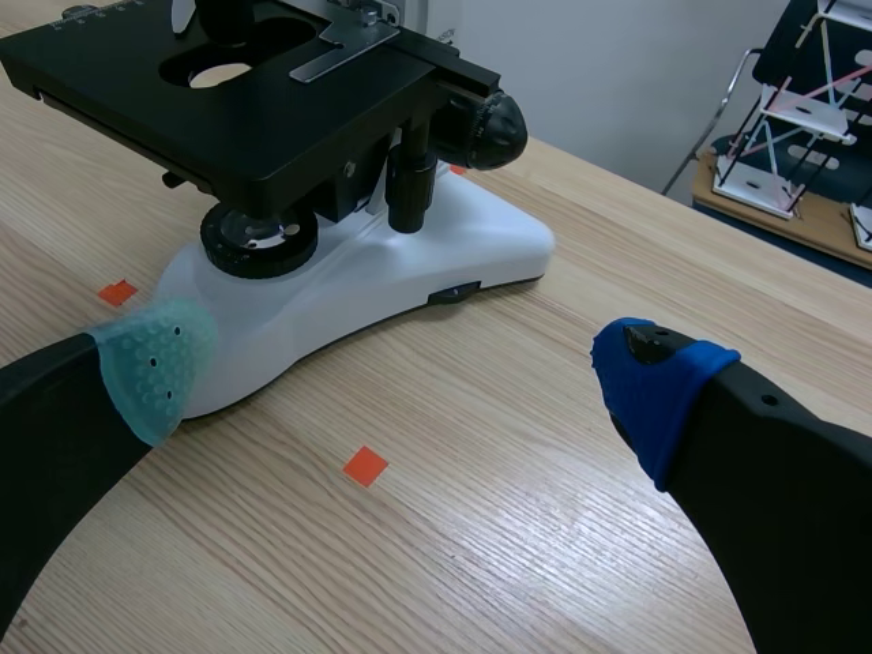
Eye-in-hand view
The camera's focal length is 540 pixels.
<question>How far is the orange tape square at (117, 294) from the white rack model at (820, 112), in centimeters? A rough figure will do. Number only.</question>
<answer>127</answer>
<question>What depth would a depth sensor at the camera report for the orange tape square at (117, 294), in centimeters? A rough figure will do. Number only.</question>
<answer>37</answer>
